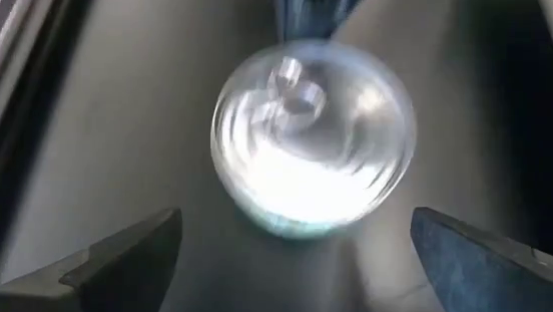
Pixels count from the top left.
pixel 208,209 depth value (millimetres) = 159
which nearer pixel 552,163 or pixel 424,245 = pixel 424,245
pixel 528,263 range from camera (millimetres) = 68
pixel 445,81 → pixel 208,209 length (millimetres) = 147
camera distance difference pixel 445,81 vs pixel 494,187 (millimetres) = 25
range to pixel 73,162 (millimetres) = 170
